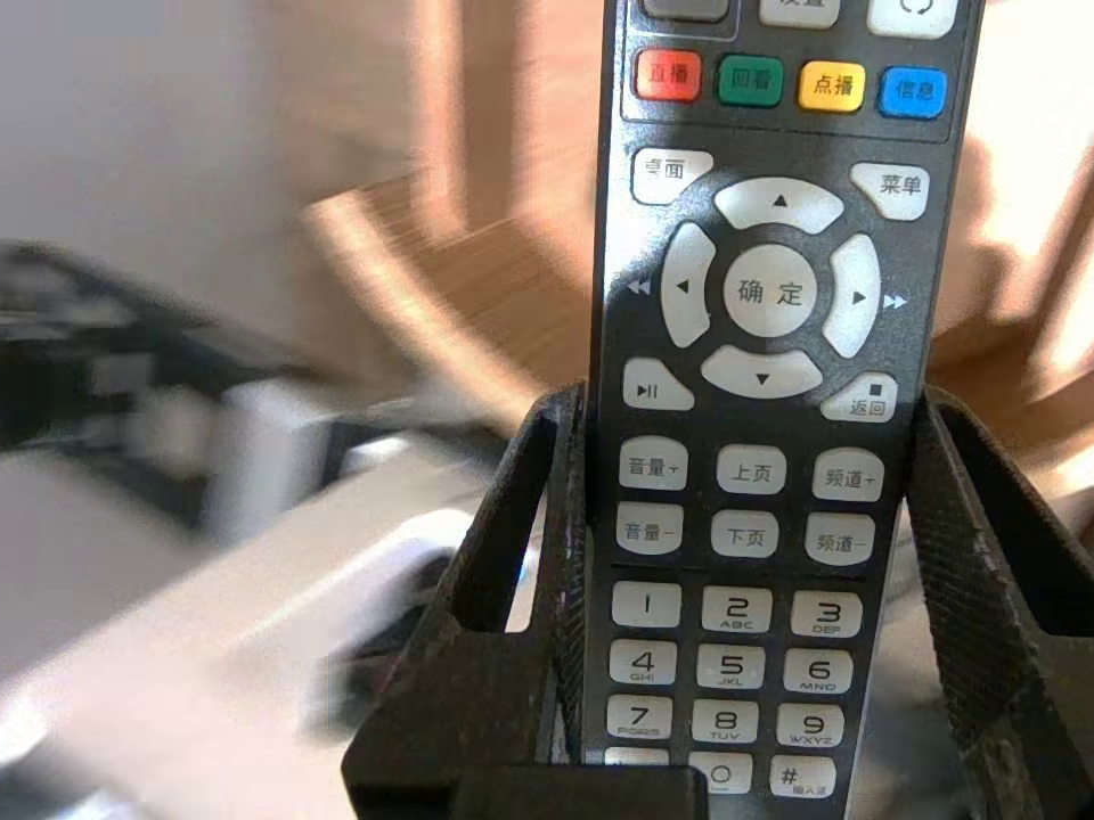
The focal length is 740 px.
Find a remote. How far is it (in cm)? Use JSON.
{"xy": [785, 100], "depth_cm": 10.0}
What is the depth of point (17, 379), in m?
0.500
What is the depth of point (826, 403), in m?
0.110
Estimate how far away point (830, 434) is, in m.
0.111
